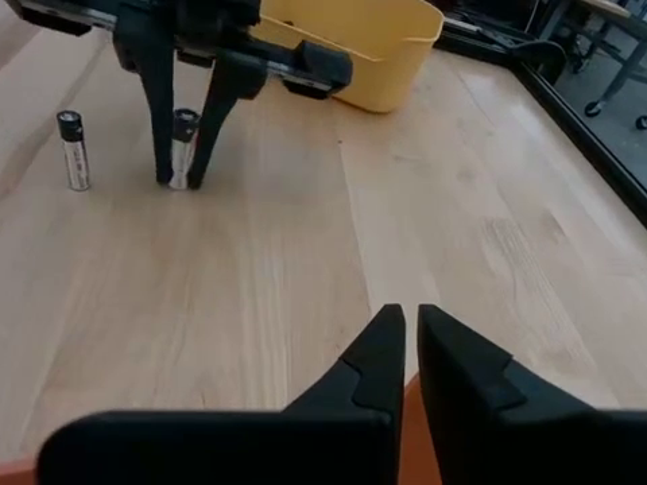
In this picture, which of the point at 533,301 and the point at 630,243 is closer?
the point at 533,301

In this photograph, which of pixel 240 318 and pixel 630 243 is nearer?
pixel 240 318

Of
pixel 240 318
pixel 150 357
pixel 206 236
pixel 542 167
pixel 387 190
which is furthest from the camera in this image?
pixel 542 167

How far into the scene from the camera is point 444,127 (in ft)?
1.38

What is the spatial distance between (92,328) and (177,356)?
3.7 cm

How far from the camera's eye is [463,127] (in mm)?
430

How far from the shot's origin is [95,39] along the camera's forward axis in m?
0.37

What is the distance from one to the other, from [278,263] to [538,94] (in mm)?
481

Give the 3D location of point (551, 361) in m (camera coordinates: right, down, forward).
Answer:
(0.131, 0.069, 0.237)

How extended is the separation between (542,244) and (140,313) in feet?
0.90

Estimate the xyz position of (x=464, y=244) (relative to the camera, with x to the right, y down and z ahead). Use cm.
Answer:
(9.8, 0.1, 29.5)

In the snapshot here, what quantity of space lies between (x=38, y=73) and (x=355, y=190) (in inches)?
8.98

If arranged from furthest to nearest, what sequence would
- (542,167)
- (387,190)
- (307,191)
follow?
(542,167) > (387,190) > (307,191)

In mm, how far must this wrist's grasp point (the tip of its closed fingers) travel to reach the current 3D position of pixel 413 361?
116

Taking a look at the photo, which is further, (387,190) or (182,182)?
(387,190)

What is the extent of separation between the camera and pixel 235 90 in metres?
0.24

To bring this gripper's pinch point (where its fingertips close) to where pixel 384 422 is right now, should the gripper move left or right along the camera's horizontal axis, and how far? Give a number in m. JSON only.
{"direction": "left", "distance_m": 0.017}

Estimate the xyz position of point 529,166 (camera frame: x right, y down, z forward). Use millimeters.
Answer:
(200, -74, 406)

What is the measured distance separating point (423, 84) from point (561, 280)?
289 mm

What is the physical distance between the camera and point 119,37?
214 mm

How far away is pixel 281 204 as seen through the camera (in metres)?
0.28

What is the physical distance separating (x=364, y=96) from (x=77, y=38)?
0.23 m

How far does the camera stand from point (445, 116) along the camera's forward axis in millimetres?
438

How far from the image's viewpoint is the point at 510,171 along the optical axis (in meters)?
0.39

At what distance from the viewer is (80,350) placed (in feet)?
0.61

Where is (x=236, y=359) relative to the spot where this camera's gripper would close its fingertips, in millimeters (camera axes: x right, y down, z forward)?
(-60, 33, 91)

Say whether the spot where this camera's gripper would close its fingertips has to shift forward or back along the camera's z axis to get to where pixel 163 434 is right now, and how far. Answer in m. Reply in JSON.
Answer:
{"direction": "back", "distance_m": 0.072}
